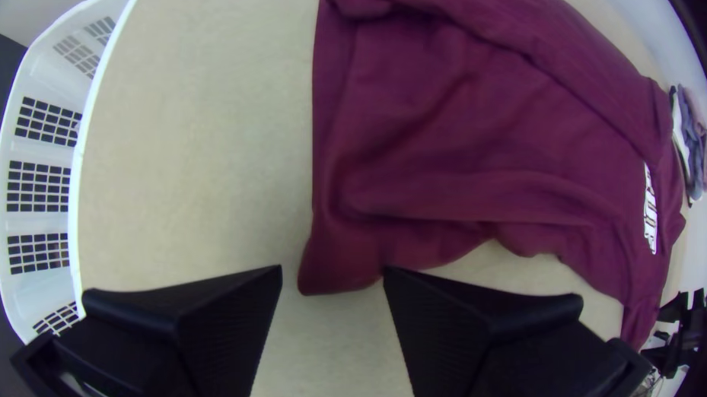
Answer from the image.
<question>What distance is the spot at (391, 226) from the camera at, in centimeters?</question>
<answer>13.5 centimeters</answer>
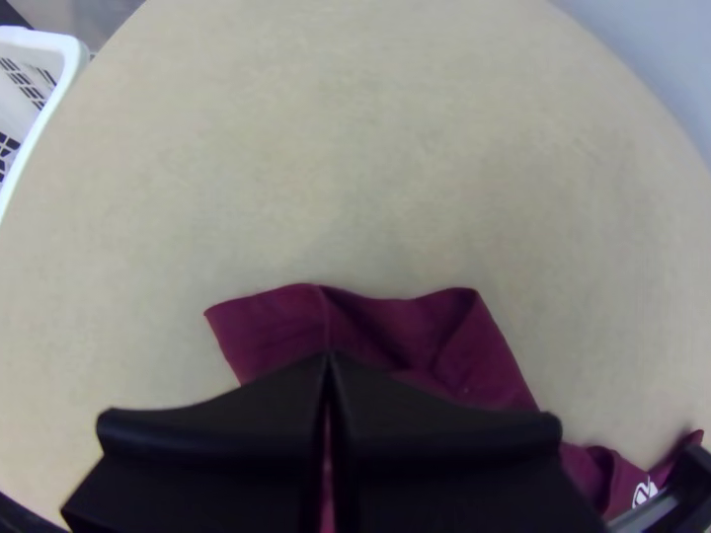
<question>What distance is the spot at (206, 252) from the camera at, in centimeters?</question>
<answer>14.4 centimeters</answer>
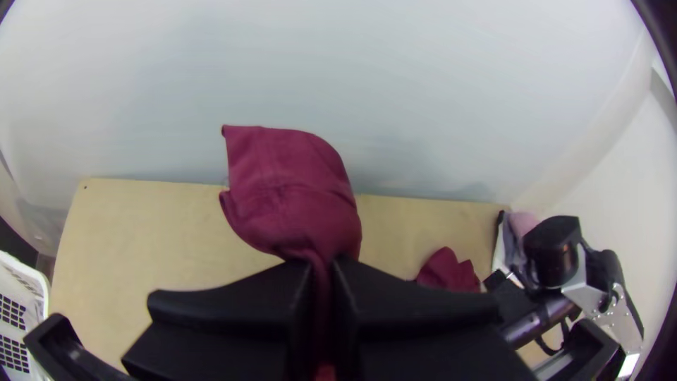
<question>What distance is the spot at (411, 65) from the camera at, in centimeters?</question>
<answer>30.3 centimeters</answer>
